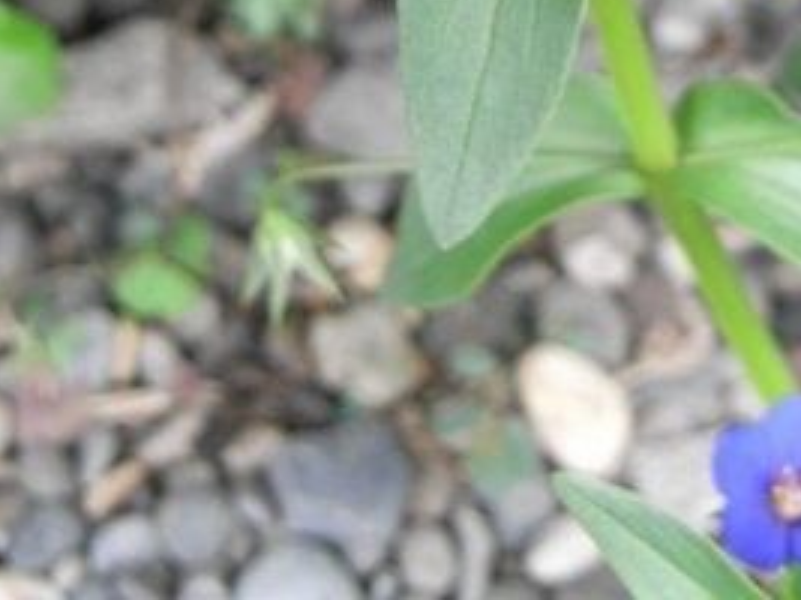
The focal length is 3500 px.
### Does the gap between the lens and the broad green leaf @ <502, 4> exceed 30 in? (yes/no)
no

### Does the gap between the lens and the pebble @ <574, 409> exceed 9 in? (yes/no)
yes

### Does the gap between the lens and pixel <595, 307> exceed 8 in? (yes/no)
yes

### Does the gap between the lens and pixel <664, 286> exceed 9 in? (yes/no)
yes

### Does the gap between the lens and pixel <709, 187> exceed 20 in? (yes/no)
no

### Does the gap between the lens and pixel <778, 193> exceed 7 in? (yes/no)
yes

